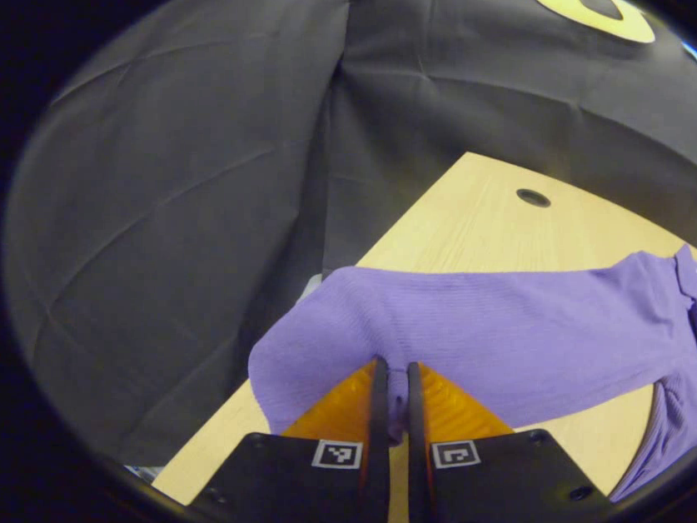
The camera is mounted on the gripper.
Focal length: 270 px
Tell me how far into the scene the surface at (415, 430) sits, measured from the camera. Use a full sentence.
From where the picture was taken, the surface at (415, 430) is about 0.078 metres away.
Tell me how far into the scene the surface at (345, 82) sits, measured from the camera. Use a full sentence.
From where the picture was taken, the surface at (345, 82) is about 0.569 metres away.
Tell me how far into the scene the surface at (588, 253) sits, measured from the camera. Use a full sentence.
From where the picture was taken, the surface at (588, 253) is about 0.233 metres away.
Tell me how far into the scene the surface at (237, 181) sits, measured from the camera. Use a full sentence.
From where the picture was taken, the surface at (237, 181) is about 0.536 metres away.
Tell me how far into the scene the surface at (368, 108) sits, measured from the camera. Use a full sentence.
From where the picture was taken, the surface at (368, 108) is about 0.592 metres away.
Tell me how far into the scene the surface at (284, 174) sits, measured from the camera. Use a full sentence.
From where the picture was taken, the surface at (284, 174) is about 0.657 metres away.
